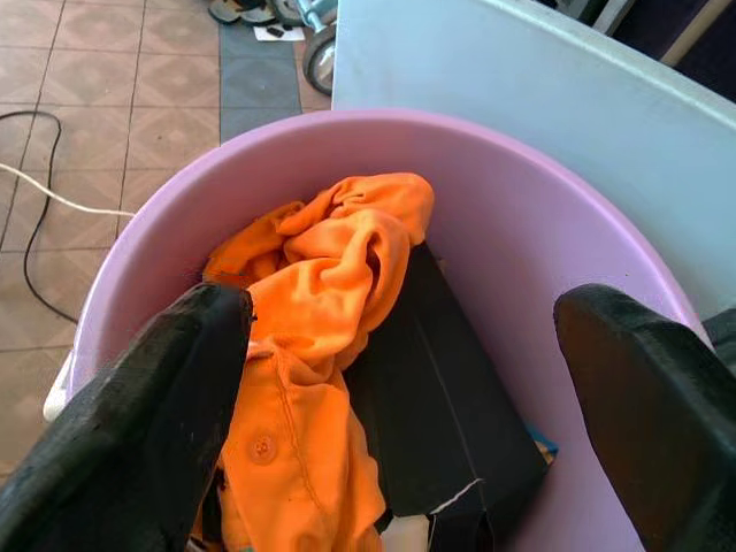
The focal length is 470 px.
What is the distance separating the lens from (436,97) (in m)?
0.329

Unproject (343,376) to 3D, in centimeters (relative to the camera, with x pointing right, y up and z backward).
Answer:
(-1.5, -6.3, -28.0)

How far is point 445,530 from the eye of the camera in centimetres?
25.5

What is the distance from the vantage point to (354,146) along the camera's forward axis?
0.281 m

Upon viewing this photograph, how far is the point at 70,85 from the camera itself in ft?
3.258

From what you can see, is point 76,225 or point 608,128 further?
point 76,225

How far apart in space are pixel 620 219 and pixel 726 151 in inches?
2.53

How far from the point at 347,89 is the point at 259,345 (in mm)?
232

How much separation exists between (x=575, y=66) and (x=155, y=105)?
961 millimetres

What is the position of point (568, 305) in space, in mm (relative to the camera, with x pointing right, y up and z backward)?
(42, -7, -97)

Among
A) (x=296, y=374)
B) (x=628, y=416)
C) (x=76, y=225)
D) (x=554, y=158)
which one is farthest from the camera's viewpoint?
(x=76, y=225)

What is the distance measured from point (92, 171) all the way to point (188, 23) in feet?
1.506

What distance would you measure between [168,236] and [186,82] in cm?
94.1

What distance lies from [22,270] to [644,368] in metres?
0.988

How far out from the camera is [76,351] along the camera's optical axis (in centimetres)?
19.8

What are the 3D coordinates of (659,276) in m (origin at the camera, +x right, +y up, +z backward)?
(0.160, -0.003, -0.252)

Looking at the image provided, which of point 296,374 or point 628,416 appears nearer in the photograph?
point 628,416

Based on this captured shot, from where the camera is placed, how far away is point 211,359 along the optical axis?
0.253ft

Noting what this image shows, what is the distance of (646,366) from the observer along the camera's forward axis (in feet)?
0.230

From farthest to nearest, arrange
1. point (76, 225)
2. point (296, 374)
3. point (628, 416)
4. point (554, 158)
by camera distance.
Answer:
point (76, 225) > point (554, 158) > point (296, 374) > point (628, 416)

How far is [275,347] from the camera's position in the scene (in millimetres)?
223

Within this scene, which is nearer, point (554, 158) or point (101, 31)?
point (554, 158)

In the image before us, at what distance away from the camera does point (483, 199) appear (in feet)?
1.038
